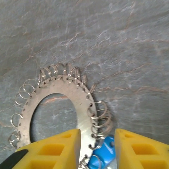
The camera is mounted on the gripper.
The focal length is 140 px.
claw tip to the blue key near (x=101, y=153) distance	2.5 inches
